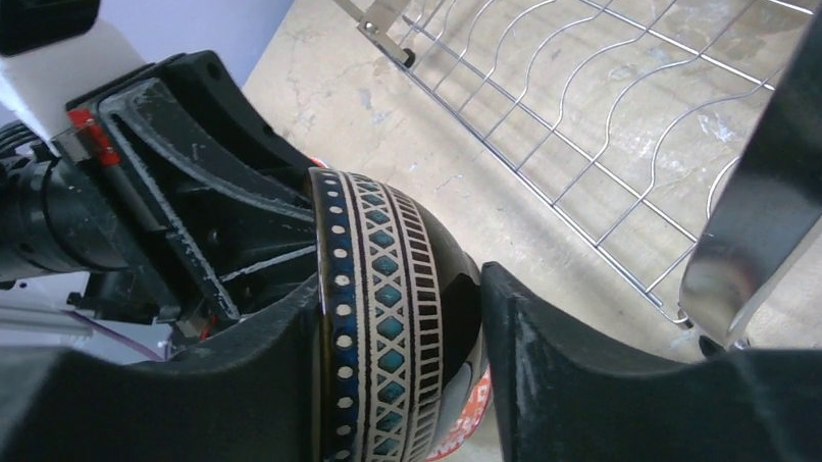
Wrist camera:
Euclidean distance to the dish rack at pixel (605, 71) from fingertips (centimeters): 26.7
